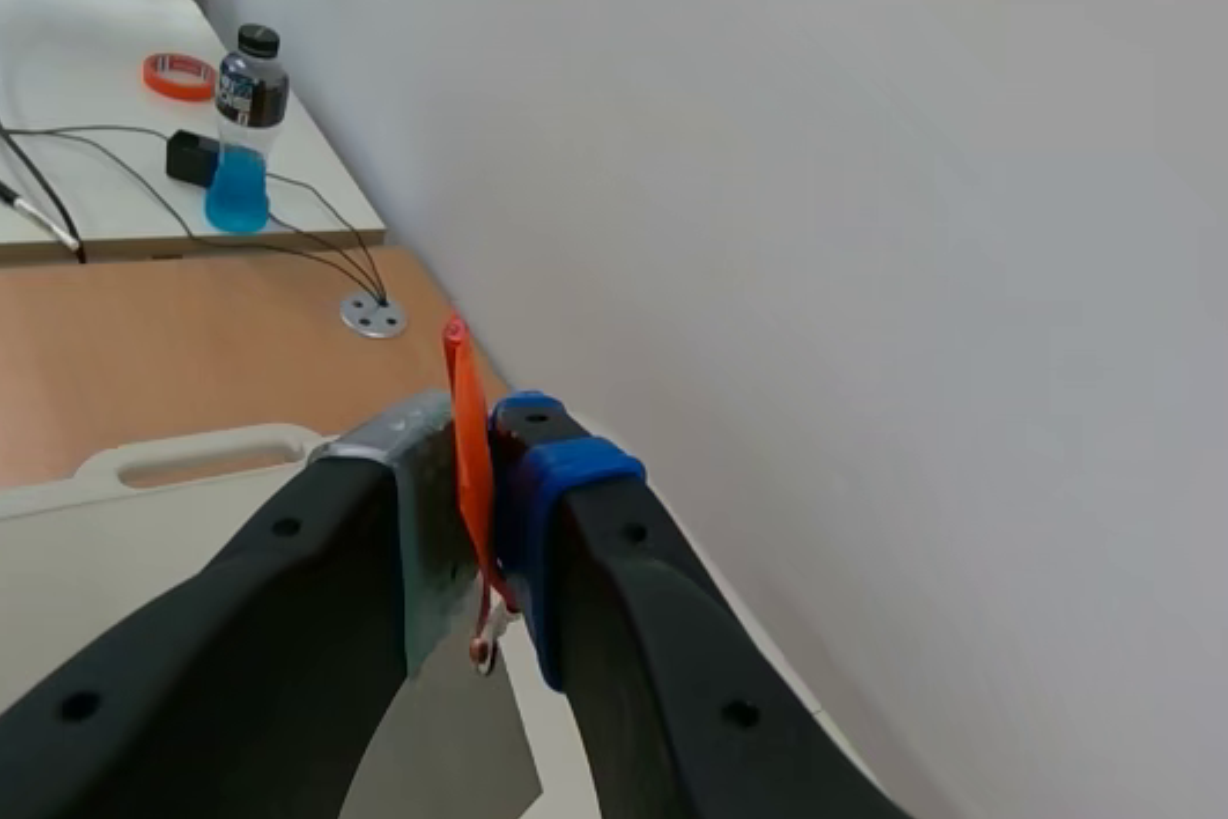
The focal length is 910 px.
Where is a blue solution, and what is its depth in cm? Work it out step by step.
Location: (241, 190)
Edge pixels: (238, 149), (238, 232)
Apparent size = 232 - 149 = 83 px
Physical size ≈ 8.9 cm
Depth = focal length * physical size / apparent size = 910 * 8.9 / 83 = 97.6 cm
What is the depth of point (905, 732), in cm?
66.3
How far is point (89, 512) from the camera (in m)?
0.456
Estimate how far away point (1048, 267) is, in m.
0.531
